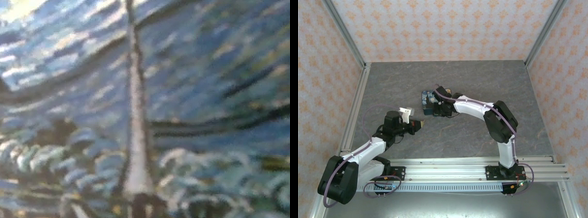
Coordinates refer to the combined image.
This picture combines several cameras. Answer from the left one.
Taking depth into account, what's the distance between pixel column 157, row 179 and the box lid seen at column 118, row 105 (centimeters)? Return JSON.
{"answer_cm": 1.1}
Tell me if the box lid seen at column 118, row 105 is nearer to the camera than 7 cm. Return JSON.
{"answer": true}
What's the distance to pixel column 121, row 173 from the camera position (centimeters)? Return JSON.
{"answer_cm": 5.2}
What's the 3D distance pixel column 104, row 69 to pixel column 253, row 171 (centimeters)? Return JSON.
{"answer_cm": 2.3}
